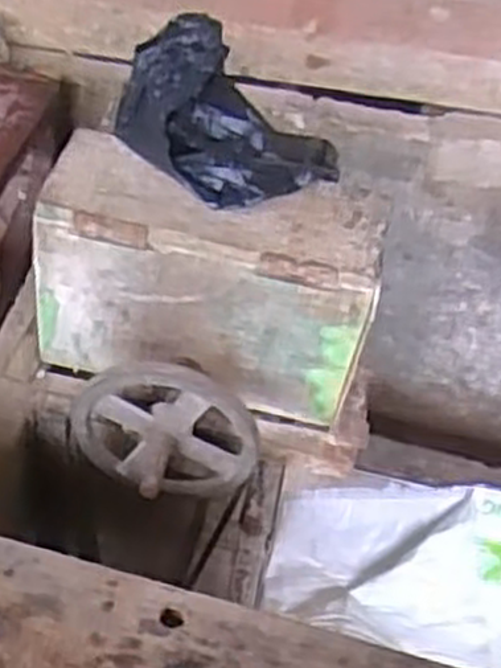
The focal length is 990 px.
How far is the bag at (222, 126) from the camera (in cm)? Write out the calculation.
Opposite edges: (178, 13), (333, 181)
Real size ≈ 23.6 cm
Size in pixels = sqrt((333 - 178)^2 + (181 - 13)^2) = 229 px
Depth = focal length * real size / size in pixels = 990 * 23.6 / 229 = 102.0 cm
